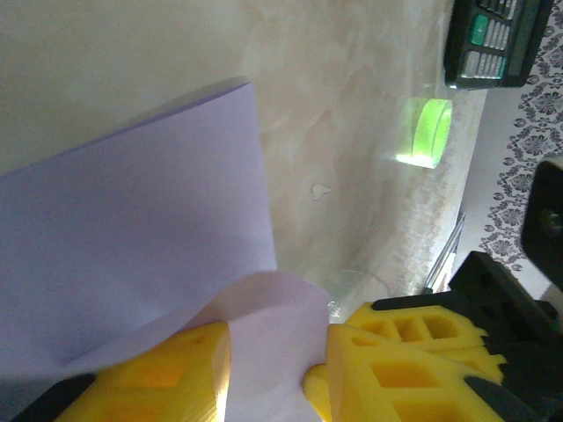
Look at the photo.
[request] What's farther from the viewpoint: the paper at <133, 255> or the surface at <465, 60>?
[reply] The surface at <465, 60> is farther.
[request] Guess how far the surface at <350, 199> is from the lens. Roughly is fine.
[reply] Its depth is about 164 mm.
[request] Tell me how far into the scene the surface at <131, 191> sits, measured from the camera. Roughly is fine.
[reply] 69 mm, roughly.
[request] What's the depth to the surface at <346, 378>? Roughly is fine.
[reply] Roughly 69 mm.
